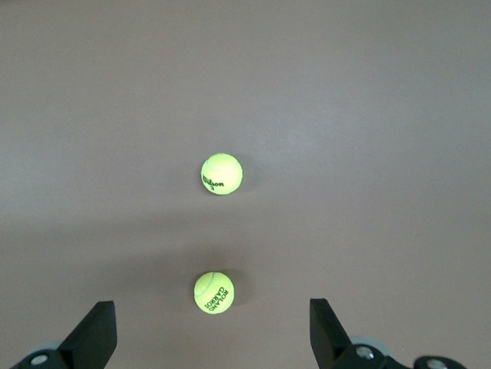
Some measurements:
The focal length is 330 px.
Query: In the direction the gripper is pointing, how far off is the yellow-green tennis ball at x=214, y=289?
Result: 35.0 centimetres.
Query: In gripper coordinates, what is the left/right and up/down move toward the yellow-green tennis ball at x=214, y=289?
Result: 1.8 centimetres to the left / 15.0 centimetres down.
